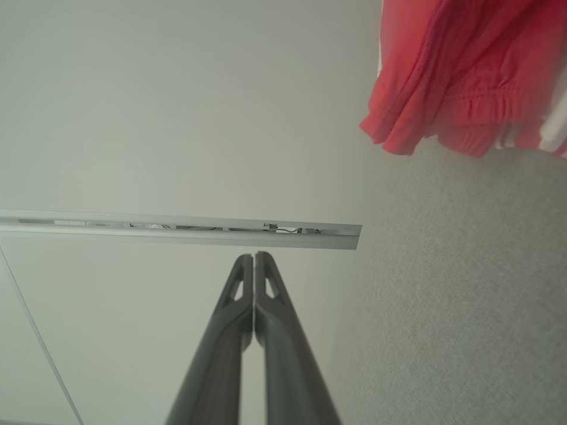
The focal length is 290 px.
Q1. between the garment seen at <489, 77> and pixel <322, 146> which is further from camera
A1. Pixel <322, 146>.

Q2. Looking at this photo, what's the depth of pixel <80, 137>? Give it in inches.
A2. 24.6 in.

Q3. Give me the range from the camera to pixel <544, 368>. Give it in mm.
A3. 143 mm.

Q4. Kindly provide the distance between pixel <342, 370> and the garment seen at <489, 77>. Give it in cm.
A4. 44.4 cm.

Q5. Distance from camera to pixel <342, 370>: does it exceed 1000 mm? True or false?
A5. False.

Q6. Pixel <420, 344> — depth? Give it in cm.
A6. 24.5 cm.

